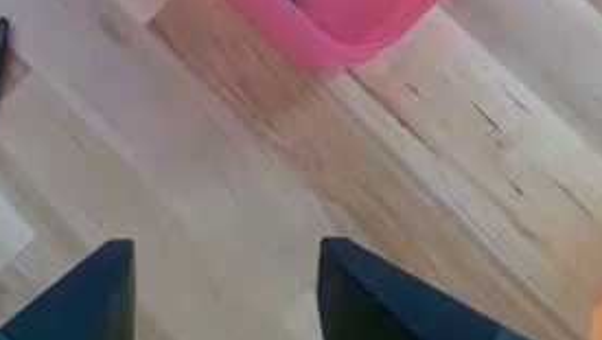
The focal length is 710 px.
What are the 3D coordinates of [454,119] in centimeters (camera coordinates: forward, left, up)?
(29.9, -5.9, 2.0)

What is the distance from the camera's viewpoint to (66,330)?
7.1cm

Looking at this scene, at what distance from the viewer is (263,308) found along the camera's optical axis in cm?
27.8

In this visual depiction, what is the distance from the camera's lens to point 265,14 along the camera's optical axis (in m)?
0.259

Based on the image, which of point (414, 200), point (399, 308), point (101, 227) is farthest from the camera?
point (414, 200)

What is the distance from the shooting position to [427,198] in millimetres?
293

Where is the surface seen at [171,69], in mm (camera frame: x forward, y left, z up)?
(284, 53, 41)

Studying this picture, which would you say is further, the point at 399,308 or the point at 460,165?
the point at 460,165

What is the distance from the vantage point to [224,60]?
0.943 ft

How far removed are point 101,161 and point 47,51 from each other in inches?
2.01

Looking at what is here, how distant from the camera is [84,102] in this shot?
276 millimetres

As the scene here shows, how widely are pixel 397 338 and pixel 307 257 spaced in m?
0.201

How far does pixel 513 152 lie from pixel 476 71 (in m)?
0.035

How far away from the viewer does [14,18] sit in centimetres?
27.6

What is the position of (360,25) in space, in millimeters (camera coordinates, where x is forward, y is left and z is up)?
(297, -23, 59)

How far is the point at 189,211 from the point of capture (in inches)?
10.94

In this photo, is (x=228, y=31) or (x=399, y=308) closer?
(x=399, y=308)

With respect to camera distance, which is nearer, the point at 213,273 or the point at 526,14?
the point at 213,273

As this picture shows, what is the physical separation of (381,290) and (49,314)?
40 mm

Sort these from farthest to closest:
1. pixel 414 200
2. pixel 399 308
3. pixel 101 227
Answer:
pixel 414 200 > pixel 101 227 > pixel 399 308

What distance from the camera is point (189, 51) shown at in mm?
286

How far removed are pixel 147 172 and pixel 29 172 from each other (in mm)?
47

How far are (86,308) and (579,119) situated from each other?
0.267 meters
